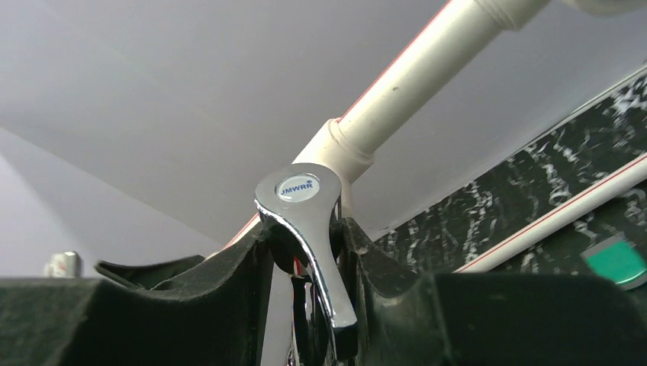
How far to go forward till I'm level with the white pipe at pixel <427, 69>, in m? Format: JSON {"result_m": 0.044}
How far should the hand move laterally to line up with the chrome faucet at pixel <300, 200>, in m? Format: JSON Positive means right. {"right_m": -0.002}
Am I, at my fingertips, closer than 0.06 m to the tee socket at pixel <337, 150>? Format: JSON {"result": true}
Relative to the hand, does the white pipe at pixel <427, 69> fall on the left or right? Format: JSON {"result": "right"}
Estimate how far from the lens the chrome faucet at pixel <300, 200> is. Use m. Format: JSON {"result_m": 0.137}
